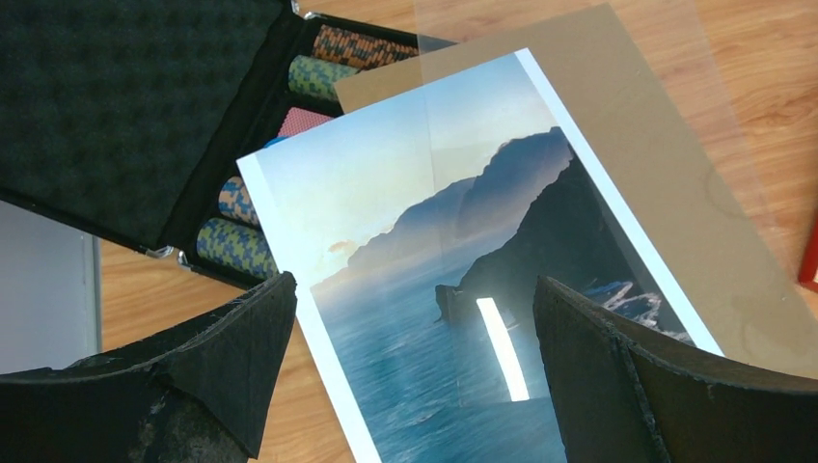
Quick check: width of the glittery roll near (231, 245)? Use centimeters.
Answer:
3.6 cm
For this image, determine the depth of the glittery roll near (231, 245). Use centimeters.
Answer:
Estimated at 35.7 cm.
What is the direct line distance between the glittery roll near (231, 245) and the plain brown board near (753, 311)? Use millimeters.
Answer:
It comes to 448 mm.
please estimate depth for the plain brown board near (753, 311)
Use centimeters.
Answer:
Roughly 34.9 cm.
